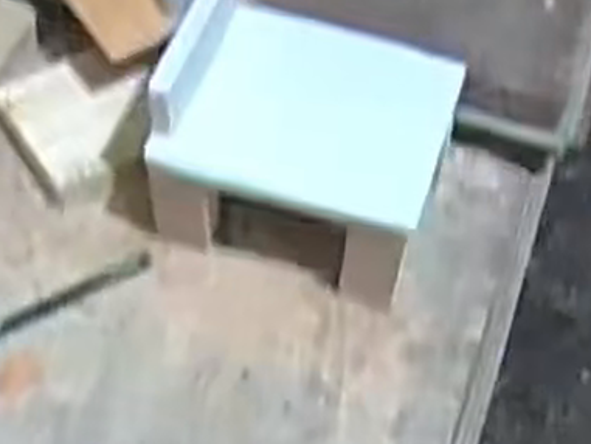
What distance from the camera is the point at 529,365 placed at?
1408 mm

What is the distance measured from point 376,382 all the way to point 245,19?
6.64 inches

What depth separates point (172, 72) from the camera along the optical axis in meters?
0.502

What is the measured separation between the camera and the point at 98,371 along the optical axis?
53.8 centimetres

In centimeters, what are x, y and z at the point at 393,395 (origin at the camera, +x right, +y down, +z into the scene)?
(4.2, 7.4, 53.5)

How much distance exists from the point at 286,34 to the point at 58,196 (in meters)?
0.127

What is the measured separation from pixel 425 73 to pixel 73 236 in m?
0.175

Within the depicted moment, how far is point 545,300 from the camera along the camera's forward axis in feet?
4.749

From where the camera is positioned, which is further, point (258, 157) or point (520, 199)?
point (520, 199)

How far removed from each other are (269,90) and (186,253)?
3.30 inches

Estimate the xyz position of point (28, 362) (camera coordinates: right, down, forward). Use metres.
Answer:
(-0.113, 0.059, 0.538)

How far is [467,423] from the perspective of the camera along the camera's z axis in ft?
1.813

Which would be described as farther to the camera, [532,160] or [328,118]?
[532,160]

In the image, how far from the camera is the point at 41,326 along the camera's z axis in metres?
0.549

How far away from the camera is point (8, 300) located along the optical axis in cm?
55.3

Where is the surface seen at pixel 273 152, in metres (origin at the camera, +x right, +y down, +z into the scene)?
(-0.009, -0.029, 0.521)

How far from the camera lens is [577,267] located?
1478 millimetres

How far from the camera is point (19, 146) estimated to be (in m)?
0.576

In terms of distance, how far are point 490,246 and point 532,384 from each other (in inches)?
33.84

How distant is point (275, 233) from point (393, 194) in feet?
0.229
